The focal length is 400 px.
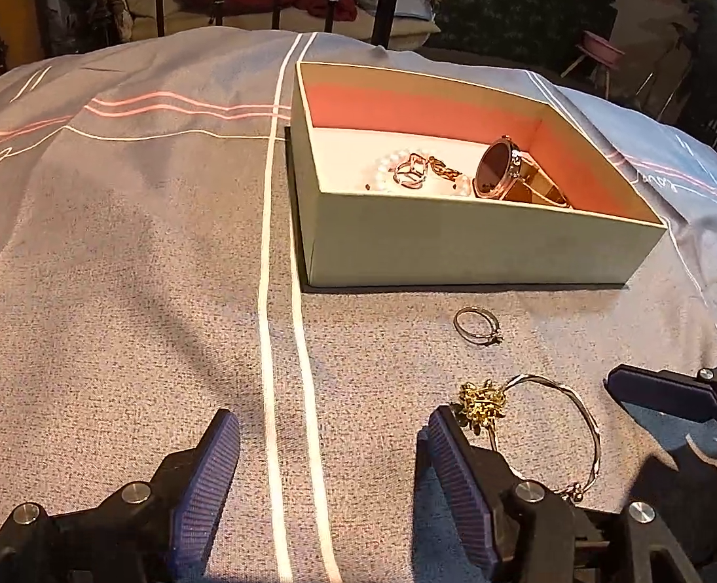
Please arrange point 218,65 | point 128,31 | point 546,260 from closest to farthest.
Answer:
point 546,260 → point 218,65 → point 128,31

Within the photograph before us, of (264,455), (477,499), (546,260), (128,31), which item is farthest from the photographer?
(128,31)

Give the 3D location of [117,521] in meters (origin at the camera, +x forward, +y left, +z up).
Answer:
(0.057, 0.045, -0.043)

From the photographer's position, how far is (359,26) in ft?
3.668

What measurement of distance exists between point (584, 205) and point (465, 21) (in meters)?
2.402

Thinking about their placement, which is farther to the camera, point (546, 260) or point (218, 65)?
point (218, 65)

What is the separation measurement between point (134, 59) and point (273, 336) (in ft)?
1.130

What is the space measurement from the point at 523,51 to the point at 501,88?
8.233ft

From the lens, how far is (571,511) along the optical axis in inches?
2.55

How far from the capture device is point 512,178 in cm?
20.9

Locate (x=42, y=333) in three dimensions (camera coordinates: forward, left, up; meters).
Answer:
(0.120, 0.122, -0.015)

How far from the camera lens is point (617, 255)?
18.6 centimetres

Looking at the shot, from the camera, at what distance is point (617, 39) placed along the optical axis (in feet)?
7.180

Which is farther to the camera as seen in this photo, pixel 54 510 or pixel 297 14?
pixel 297 14

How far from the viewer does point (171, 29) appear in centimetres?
93.0

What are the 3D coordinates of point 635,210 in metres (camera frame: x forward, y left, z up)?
(0.200, -0.169, 0.051)

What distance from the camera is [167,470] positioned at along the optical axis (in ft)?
0.249

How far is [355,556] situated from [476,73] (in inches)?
18.45

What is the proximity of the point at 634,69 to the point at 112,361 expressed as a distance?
3.387 m

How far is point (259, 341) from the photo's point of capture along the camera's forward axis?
5.32 inches

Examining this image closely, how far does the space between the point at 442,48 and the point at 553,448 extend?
2.528m

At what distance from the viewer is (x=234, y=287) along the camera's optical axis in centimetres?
15.0

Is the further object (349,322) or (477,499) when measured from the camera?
(349,322)
